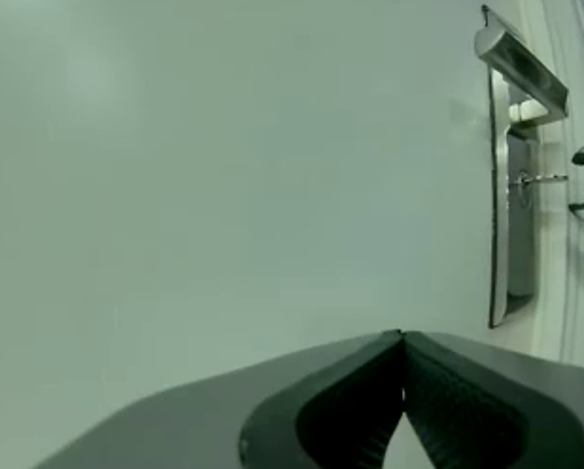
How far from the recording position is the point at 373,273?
175 millimetres

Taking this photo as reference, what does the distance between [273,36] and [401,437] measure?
285mm

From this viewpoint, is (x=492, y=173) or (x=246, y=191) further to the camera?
(x=492, y=173)

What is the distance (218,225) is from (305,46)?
116 mm

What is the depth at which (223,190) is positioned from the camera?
0.152 metres

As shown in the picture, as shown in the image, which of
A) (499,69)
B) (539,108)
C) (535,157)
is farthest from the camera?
(535,157)

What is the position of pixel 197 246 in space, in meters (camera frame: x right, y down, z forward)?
(-0.047, 0.006, 0.150)

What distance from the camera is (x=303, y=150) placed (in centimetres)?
16.0

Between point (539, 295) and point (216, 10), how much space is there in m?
0.371

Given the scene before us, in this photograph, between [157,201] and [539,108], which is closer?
[157,201]

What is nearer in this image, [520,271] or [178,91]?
[178,91]

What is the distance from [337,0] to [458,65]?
0.120m

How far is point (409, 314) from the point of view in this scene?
183 mm

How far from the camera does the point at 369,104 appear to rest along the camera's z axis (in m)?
0.169

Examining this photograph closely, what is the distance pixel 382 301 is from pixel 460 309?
75 mm

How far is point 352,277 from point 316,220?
1.61 inches

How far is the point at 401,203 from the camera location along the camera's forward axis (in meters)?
0.178

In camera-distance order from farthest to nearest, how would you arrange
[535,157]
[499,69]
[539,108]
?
[535,157], [539,108], [499,69]

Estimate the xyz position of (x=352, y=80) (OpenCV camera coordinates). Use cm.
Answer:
(3.4, -9.9, 16.5)

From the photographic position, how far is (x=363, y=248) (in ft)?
0.566

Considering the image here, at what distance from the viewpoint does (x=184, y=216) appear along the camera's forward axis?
14.8 cm

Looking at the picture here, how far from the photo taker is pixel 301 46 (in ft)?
0.510

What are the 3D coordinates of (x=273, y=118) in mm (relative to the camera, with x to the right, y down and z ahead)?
(-13, -63, 155)
